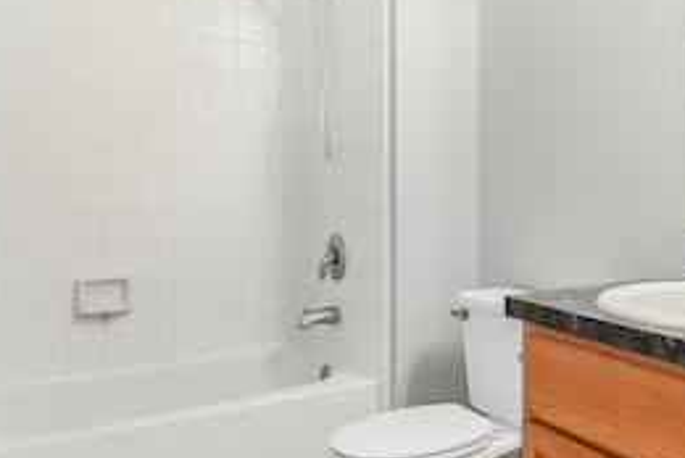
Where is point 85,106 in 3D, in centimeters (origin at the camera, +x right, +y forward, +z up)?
(-86, 279, 44)

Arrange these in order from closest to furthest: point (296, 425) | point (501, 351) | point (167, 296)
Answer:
point (501, 351) → point (296, 425) → point (167, 296)

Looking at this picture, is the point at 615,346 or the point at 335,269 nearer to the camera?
the point at 615,346

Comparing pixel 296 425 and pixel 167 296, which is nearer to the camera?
pixel 296 425

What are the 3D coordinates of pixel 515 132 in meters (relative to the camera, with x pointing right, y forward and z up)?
(0.56, 2.21, 0.31)

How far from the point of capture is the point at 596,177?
1.86 meters

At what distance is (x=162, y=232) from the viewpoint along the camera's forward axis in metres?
2.89

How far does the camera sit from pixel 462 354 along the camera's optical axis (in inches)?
97.8

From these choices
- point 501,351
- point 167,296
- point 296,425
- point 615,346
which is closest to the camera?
point 615,346

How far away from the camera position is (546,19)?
203cm

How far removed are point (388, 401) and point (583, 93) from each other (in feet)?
3.91

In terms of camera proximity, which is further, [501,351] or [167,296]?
[167,296]

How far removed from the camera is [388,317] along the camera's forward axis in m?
2.39

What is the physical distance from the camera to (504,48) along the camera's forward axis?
88.4 inches

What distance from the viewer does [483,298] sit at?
79.7 inches

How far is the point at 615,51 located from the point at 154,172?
1782mm

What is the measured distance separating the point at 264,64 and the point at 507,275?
1.37m

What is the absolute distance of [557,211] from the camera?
202cm

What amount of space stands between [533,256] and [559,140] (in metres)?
0.37

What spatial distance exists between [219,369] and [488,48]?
157cm

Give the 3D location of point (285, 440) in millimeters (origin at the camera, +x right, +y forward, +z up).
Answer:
(-145, 2352, -651)

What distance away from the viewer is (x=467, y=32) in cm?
238

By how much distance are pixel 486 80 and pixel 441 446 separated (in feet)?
4.03
